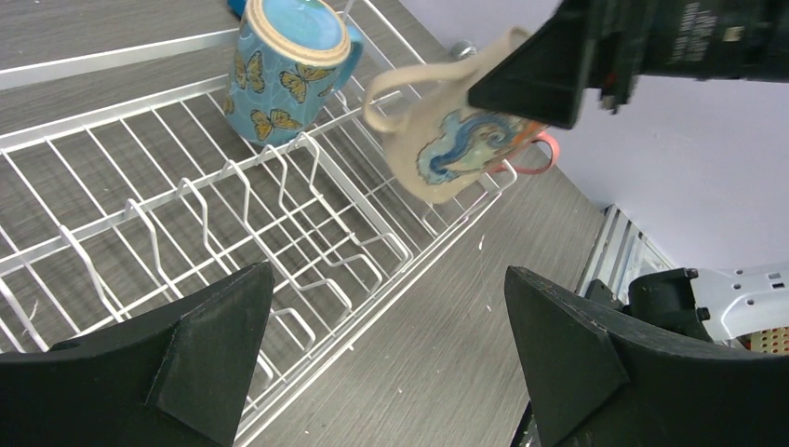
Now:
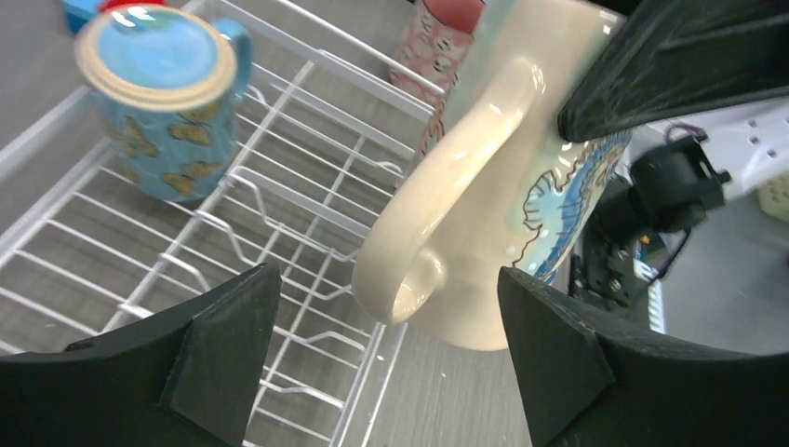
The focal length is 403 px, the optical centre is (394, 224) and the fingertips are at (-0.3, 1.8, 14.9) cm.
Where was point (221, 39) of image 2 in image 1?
[347, 34]
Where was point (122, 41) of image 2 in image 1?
[281, 4]
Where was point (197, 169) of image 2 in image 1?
[282, 118]
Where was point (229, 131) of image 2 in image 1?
[320, 102]
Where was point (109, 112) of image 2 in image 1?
[248, 45]
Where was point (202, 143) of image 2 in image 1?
[297, 99]
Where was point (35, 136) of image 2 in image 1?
[187, 43]
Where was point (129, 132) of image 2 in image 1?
[252, 67]
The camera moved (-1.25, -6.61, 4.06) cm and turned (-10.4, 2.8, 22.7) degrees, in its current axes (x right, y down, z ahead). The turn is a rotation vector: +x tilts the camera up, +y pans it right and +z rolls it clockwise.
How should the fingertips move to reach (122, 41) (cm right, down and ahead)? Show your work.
Match in image 1: (281, 4)
Lens distortion: small
Corrected for the turn = (281, 4) rotated by (10.4, -2.8, -22.7) degrees = (142, -29)
Disparity in y = -29 - 41 = -70 px
Pixels from centre = -29 - 224 = -253 px
Depth = (focal length * move down - pixels from centre * move ahead) / disparity = (403 * (-6.61) - (-253) * 4.06) / (-70) = (-2663.83 - (-1027.18)) / (-70) = -1636.65 / (-70) = 23.4 cm
Right of the camera ≈ -16.1 cm
Down from the camera ≈ -10.7 cm
Offset = (right, down, depth) - fingertips = (-16.1, -10.7, 23.4) - (-0.3, 1.8, 14.9) = (-15.8, -12.5, 8.5) cm
Between the fingers? no
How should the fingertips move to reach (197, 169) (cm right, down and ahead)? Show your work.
Match in image 1: (282, 118)
Lens distortion: small
Corrected for the turn = (282, 118) rotated by (10.4, -2.8, -22.7) degrees = (204, 95)
Disparity in y = 95 - 169 = -74 px
Pixels from centre = 95 - 224 = -129 px
Depth = (focal length * move down - pixels from centre * move ahead) / disparity = (403 * (-6.61) - (-129) * 4.06) / (-74) = (-2663.83 - (-523.74)) / (-74) = -2140.09 / (-74) = 28.9 cm
Right of the camera = (x - centre x) * depth / focal length = (197 - 394) * 28.9 / 403 = -14.1 cm
Down from the camera = (y - centre y) * depth / focal length = (169 - 224) * 28.9 / 403 = -3.9 cm
Offset = (right, down, depth) - fingertips = (-14.1, -3.9, 28.9) - (-0.3, 1.8, 14.9) = (-13.8, -5.7, 14.0) cm
Between the fingers? no
